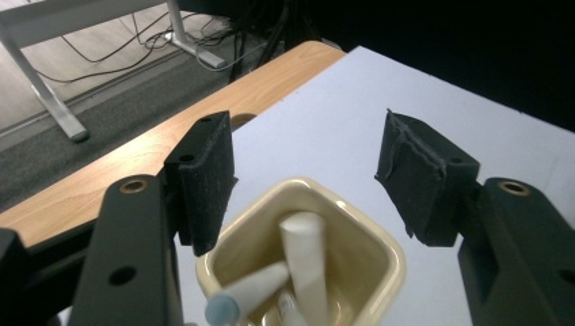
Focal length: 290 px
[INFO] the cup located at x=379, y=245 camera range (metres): 0.144
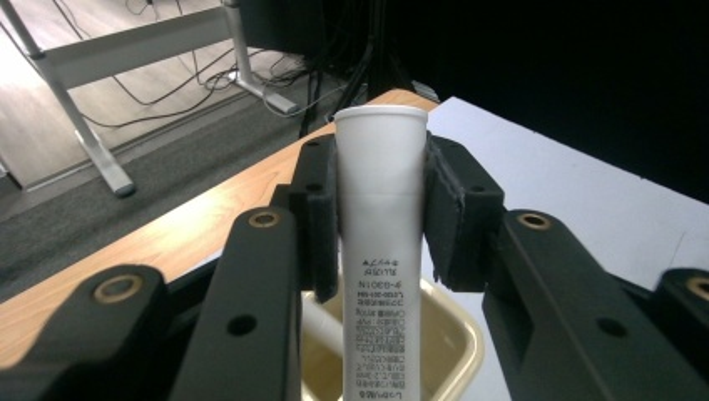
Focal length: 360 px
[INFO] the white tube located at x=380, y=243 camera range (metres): 0.100
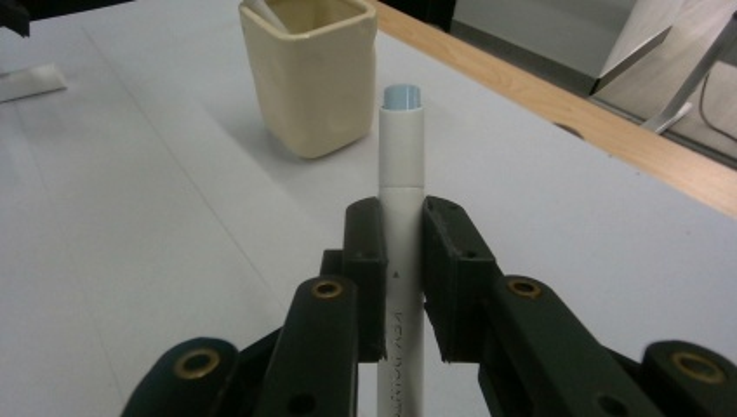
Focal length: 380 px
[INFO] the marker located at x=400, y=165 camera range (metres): 0.090
